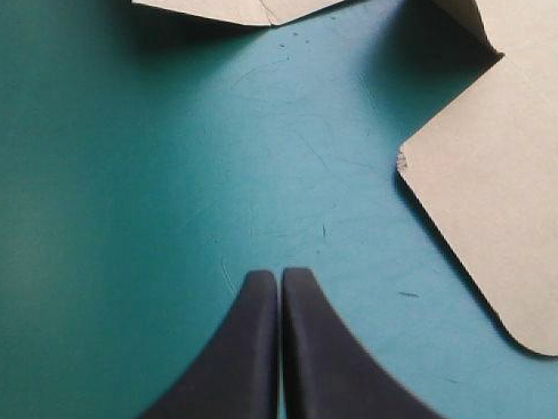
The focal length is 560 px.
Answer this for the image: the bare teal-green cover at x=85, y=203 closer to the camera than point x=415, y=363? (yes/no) No.
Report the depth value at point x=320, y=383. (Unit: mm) Looks like 77mm.
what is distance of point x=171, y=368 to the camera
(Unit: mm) 258mm from the camera.
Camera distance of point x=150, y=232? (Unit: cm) I'd say 29cm.
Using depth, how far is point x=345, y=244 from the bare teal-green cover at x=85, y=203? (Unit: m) It's about 0.14m.
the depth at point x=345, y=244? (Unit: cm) It's 28cm away.
